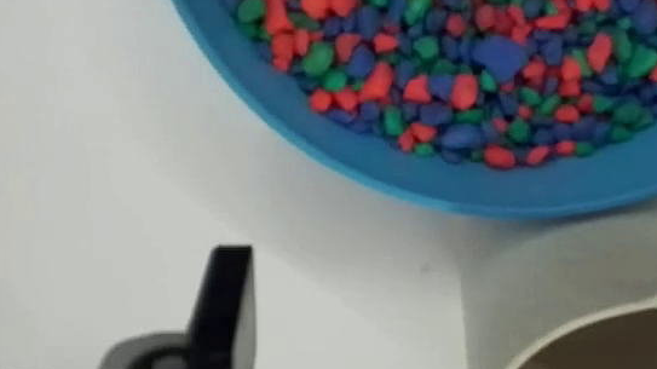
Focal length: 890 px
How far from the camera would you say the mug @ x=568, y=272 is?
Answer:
8.0 inches.
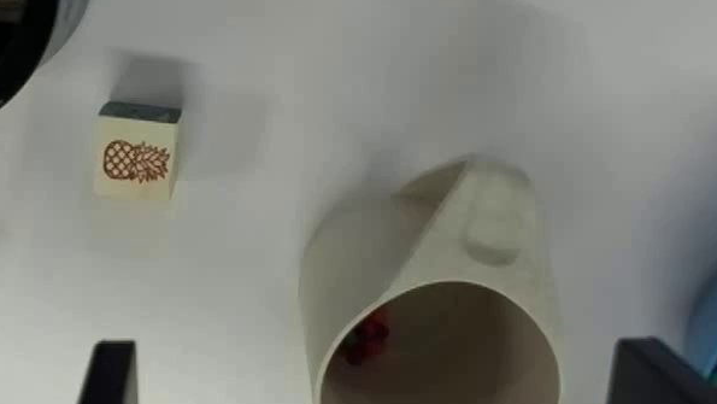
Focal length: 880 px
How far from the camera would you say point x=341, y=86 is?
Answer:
14.0 inches.
